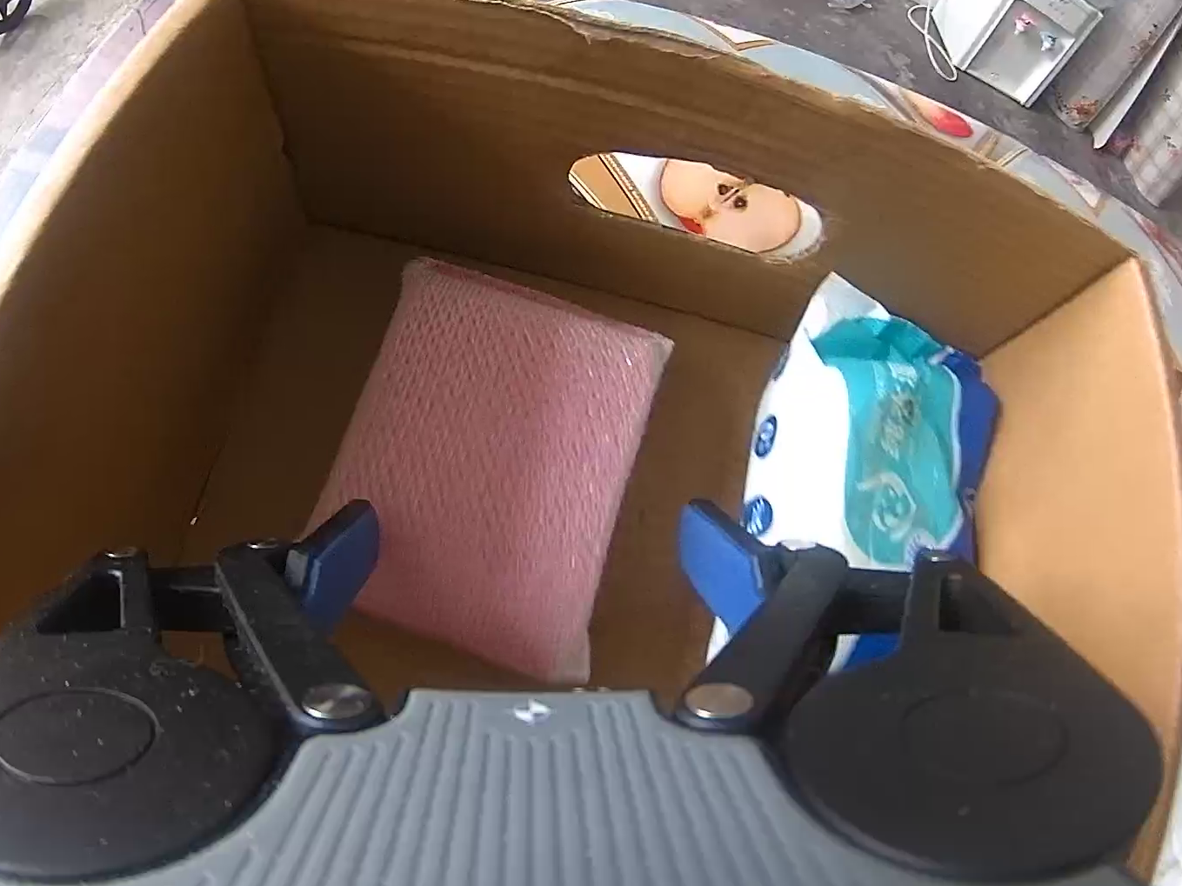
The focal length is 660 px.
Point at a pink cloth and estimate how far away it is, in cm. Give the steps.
Location: (490, 443)
Endpoints: (436, 637), (554, 298)
Span in pixels = √((554 - 436)² + (637 - 298)²) = 359 px
True span ≈ 11.5 cm
Depth = focal length × true span / span in pixels = 660 × 11.5 / 359 = 21.1 cm
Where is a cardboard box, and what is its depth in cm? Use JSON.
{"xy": [157, 381], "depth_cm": 16.5}
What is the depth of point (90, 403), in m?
0.14
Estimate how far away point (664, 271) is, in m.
0.22
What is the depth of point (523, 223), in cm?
21.9
